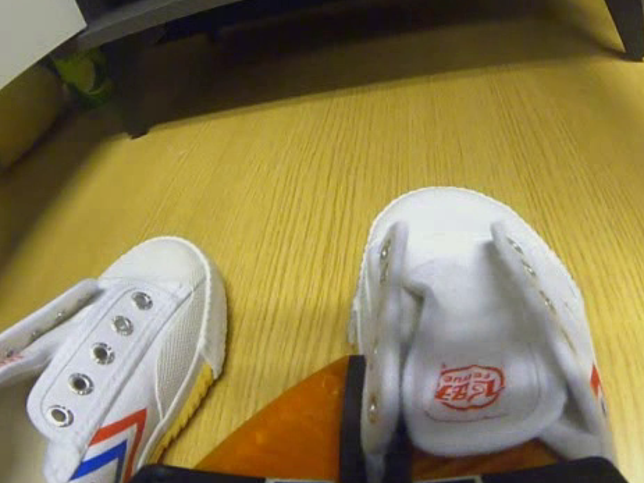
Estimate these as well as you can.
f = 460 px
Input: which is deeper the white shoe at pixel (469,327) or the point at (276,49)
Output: The point at (276,49) sits farther back.
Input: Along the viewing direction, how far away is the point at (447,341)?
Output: I'd estimate 11.7 cm.
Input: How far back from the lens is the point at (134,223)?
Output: That's 32.1 cm.
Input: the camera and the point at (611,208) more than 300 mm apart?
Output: No.
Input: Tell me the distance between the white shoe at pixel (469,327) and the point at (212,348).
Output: Just about 13.0 cm.
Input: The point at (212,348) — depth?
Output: 20.4 cm.
